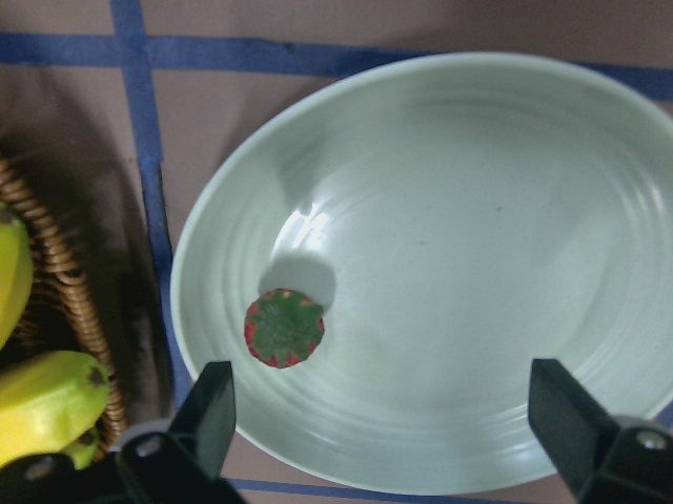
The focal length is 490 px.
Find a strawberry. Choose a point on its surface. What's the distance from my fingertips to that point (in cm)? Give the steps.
Where the fingertips would meet: pixel (379, 370), depth: about 15.9 cm
Strawberry: pixel (284, 320), depth: about 18.7 cm
Forward = object depth - fingertip depth = 18.7 - 15.9 = 2.8 cm
Right of the fingertips: about -3.4 cm
Down from the fingertips: about -1.2 cm
Straight-line distance = sqrt(forward^2 + right^2 + down^2) = sqrt(2.8^2 + (-3.4)^2 + (-1.2)^2) = 4.6 cm
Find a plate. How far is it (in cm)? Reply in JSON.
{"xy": [468, 205], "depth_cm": 17.1}
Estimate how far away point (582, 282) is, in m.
0.185
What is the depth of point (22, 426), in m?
0.159
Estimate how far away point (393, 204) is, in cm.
17.2
